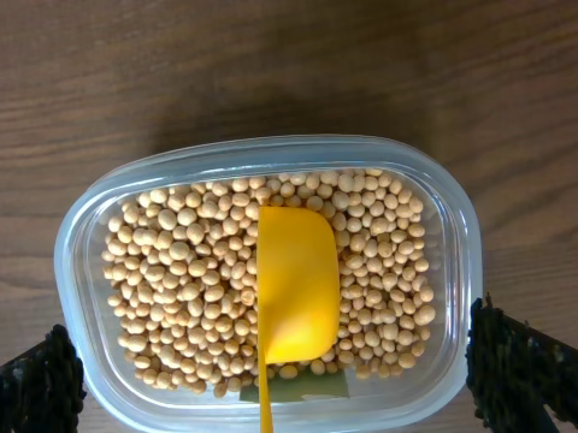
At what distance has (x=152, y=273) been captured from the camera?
16.0cm

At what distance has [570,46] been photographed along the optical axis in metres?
0.201

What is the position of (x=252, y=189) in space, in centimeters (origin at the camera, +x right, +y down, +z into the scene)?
(-1.5, -1.1, 15.7)

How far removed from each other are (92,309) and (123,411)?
0.048 meters

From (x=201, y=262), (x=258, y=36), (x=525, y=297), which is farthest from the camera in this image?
(x=525, y=297)

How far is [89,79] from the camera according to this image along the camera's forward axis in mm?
198

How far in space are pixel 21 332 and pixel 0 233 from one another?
65 mm

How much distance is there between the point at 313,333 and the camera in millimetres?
152

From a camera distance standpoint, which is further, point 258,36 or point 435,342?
point 258,36

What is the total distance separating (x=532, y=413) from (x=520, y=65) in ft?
0.618

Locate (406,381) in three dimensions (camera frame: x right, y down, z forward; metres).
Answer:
(0.050, 0.070, 0.170)

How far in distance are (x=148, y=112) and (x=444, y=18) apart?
0.157m

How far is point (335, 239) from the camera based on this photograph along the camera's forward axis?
6.46 inches

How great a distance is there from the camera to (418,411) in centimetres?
16.3

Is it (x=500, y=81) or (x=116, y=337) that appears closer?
(x=116, y=337)

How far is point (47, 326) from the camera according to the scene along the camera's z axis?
0.763 feet

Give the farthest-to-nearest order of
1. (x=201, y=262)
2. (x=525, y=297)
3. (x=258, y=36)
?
(x=525, y=297) → (x=258, y=36) → (x=201, y=262)

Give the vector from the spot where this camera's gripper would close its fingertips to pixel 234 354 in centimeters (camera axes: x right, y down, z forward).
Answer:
(-1.7, 2.7, 7.7)

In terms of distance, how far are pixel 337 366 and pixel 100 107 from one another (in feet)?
0.580

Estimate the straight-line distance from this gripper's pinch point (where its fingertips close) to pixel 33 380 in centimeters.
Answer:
4.9

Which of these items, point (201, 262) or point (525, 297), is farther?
point (525, 297)

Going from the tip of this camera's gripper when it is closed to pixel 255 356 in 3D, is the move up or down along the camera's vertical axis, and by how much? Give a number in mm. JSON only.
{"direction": "down", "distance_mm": 28}

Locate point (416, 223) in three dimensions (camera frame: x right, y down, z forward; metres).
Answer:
(0.052, 0.003, 0.164)

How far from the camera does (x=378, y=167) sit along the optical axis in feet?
0.471

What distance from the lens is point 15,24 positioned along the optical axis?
190 millimetres

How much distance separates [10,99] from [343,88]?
179mm

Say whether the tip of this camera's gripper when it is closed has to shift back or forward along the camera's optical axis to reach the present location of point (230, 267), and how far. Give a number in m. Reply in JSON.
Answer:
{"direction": "forward", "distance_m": 0.069}
